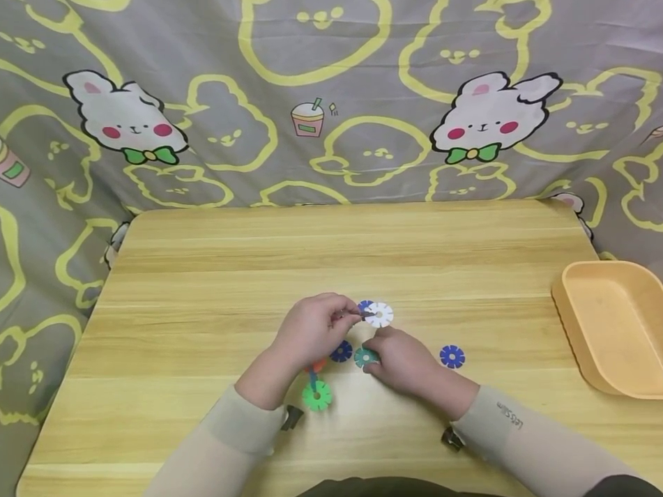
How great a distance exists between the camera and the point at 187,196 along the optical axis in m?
0.738

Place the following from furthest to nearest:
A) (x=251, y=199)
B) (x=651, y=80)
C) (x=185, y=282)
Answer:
(x=251, y=199)
(x=185, y=282)
(x=651, y=80)

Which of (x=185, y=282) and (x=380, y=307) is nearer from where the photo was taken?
(x=380, y=307)

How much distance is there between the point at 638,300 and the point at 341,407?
22.46 inches

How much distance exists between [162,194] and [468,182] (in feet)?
2.183

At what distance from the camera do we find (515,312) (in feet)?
1.890

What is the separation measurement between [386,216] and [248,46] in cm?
43.0

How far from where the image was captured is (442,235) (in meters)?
0.695

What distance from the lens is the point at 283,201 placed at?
74.5cm

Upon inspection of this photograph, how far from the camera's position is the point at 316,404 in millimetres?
446

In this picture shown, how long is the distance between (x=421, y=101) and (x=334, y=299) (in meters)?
0.389

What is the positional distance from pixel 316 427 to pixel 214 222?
50.8 centimetres

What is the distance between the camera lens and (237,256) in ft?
2.279

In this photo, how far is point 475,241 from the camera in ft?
2.225

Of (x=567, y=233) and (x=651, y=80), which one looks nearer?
(x=651, y=80)

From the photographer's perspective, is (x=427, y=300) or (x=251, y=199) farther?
(x=251, y=199)

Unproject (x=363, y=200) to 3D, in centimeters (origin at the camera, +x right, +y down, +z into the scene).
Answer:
(7.6, -12.2, 74.3)

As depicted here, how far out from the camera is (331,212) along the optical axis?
74.3 cm

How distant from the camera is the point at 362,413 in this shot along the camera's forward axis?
1.676 ft

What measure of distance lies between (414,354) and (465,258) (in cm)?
28.7

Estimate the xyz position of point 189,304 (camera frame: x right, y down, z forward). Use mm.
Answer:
(-270, 119, 635)

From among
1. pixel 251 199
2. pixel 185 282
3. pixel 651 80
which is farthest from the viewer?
pixel 251 199

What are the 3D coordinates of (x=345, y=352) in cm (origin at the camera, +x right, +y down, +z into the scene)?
(2.6, 20.3, 56.8)
